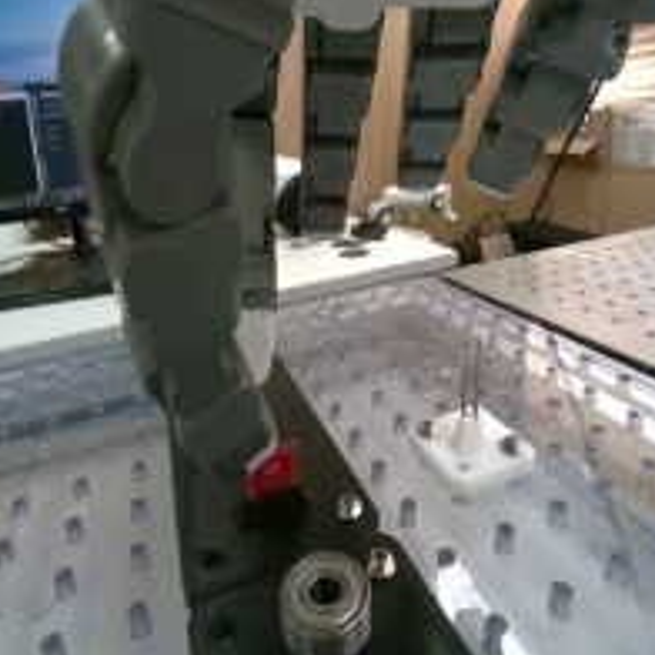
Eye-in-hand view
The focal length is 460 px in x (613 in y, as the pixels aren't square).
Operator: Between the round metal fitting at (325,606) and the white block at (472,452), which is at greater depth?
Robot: The white block is more distant.
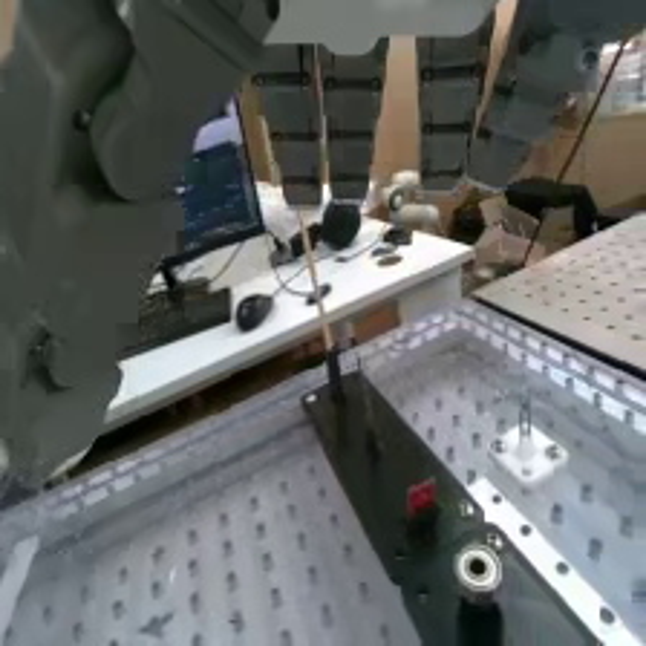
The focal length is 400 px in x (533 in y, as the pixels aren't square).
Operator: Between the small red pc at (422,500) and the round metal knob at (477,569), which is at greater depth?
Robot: The small red pc is more distant.
